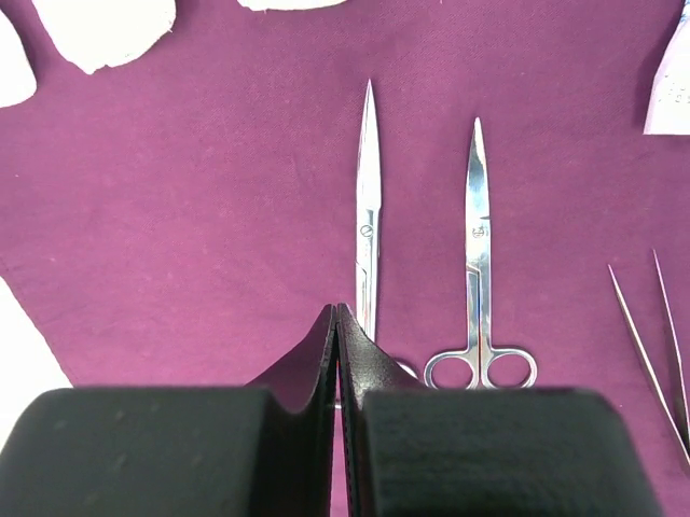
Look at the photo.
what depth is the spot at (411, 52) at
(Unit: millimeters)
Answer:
155 mm.
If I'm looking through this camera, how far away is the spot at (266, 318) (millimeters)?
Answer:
Estimated at 206 mm.
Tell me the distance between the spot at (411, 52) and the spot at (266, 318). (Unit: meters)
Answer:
approx 0.134 m
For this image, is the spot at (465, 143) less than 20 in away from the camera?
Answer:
Yes
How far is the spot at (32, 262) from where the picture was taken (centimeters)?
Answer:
Close to 20.7 cm.
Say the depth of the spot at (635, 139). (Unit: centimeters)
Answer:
Its depth is about 15.8 cm.
